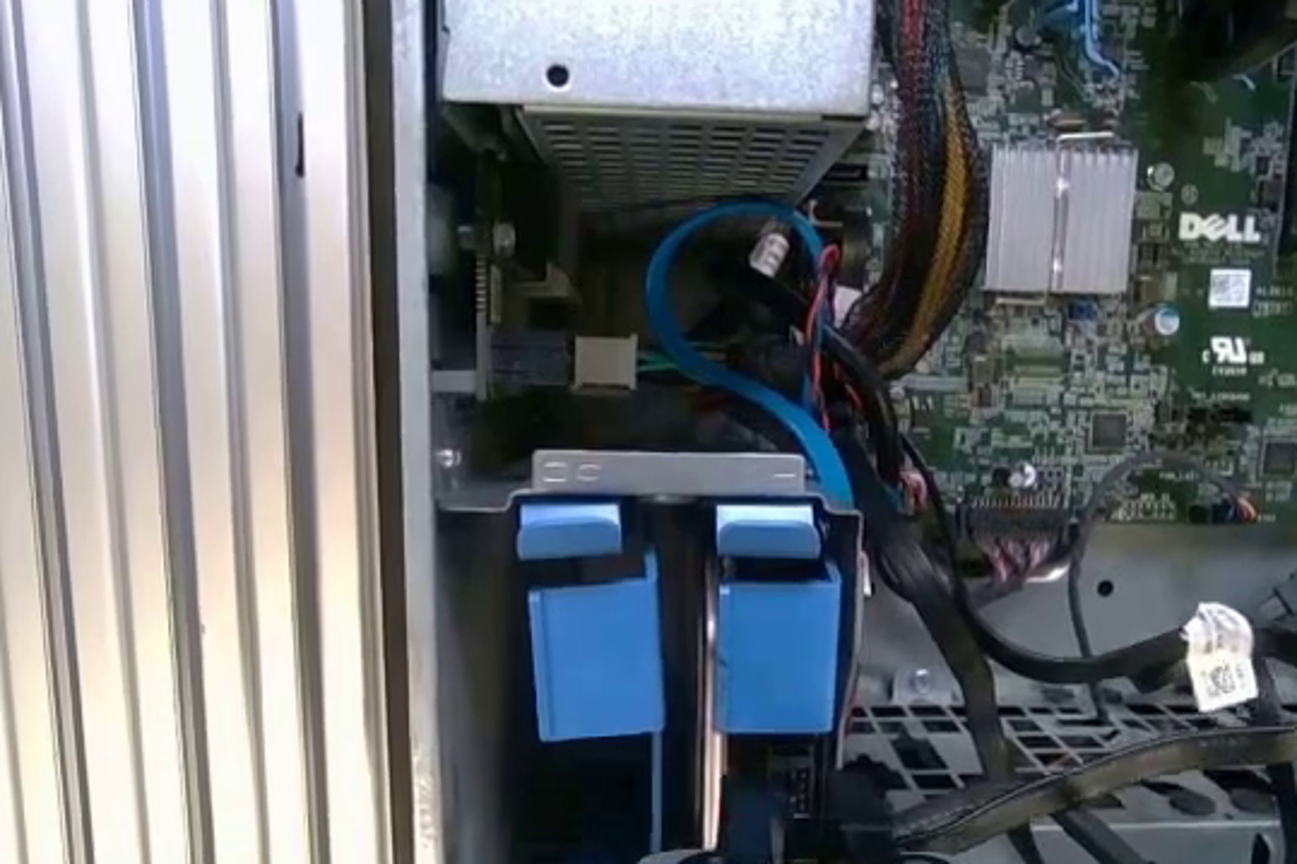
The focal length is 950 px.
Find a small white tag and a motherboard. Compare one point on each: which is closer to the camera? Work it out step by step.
Small white tag: pixel (1216, 631), depth ≈ 19.3 cm
Motherboard: pixel (1290, 338), depth ≈ 29.5 cm
Depths: 19.3 < 29.5
Closer: small white tag
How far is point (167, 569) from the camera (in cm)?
30.8
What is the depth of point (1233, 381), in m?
0.296
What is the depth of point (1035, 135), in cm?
27.9
